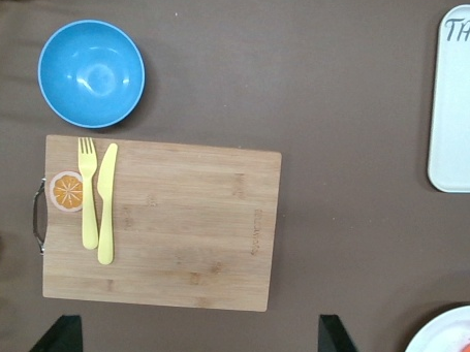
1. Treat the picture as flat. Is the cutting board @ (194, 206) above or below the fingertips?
Above
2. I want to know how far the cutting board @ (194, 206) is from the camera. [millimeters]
Approximately 569 mm
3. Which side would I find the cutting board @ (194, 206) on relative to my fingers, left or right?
Left
